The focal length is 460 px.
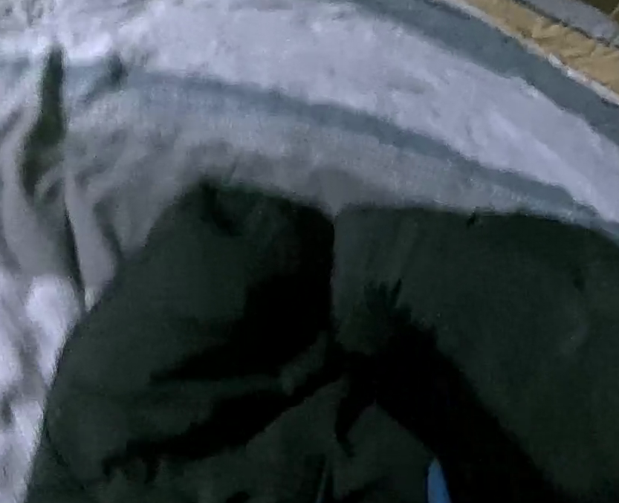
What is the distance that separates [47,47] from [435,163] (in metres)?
0.466

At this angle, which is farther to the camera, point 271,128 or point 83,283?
point 271,128

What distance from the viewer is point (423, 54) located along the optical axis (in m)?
0.658

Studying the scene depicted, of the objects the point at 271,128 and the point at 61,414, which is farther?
the point at 271,128

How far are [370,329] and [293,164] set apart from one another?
0.728 feet

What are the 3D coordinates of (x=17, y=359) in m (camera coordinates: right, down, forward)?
(-0.177, 0.052, 0.231)

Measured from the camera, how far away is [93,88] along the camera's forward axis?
404mm

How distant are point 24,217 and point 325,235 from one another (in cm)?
22.1

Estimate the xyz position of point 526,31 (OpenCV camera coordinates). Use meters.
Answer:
(0.542, -0.630, 1.055)

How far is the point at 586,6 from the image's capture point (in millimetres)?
1133

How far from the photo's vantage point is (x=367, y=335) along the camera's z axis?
0.213 meters

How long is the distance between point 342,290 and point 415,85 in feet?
1.439

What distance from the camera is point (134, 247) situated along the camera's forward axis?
0.993ft

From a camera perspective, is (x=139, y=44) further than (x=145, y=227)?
Yes

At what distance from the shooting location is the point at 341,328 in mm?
218

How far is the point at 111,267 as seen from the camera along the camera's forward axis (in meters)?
0.289

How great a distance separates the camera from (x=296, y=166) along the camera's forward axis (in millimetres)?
400

